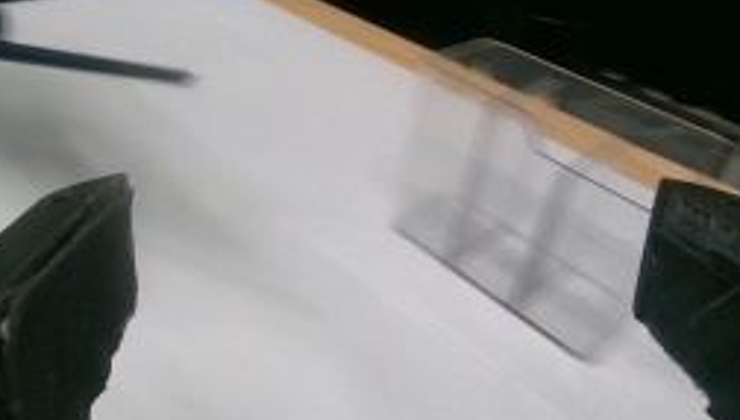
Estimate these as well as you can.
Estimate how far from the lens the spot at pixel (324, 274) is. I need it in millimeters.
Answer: 325 millimeters.
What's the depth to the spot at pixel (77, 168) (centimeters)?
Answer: 36.3 centimeters.
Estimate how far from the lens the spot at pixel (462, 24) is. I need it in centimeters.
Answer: 166.2 centimeters.
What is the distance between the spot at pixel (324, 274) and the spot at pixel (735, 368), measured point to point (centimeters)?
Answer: 25.2 centimeters.
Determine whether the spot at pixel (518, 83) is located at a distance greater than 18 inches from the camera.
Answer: No.
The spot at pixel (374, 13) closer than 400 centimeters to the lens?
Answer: Yes.
